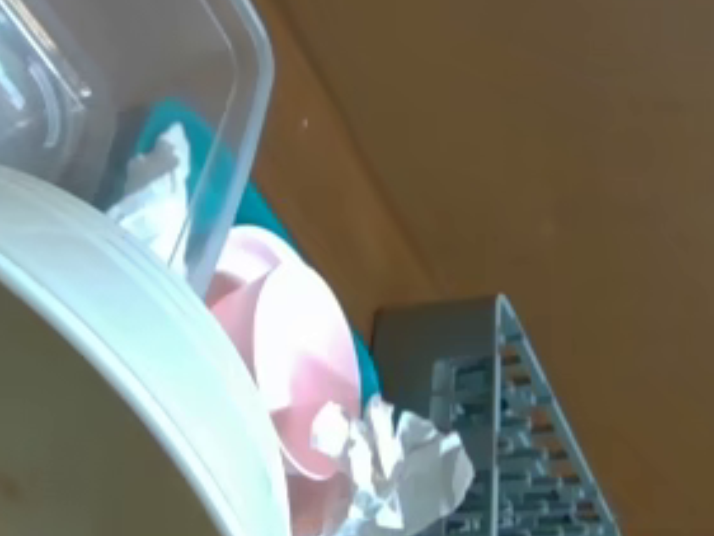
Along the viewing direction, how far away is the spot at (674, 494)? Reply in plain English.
The depth of the spot at (674, 494) is 110.0 centimetres.

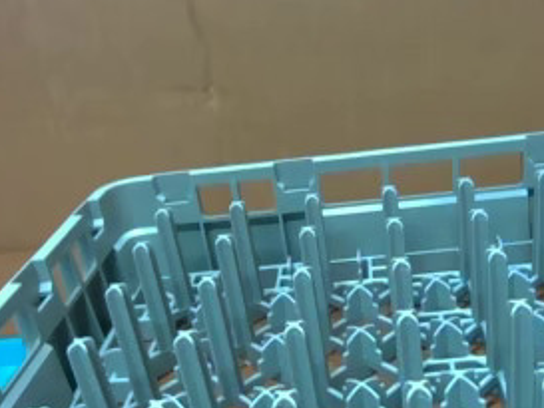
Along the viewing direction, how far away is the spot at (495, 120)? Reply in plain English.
The depth of the spot at (495, 120) is 58.3 centimetres.

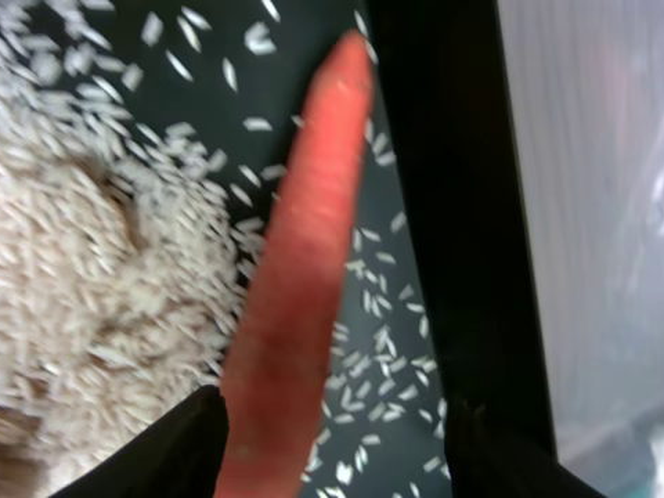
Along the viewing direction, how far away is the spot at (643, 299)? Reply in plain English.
The depth of the spot at (643, 299) is 18.6 centimetres.

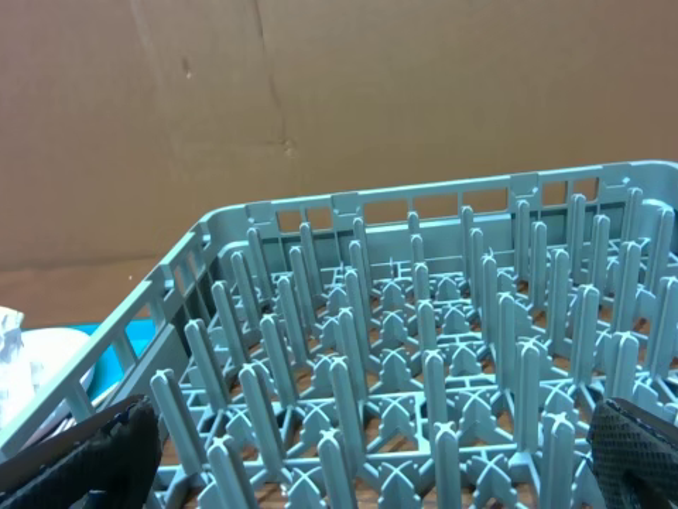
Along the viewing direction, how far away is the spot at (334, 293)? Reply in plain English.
The depth of the spot at (334, 293) is 46.7 centimetres.

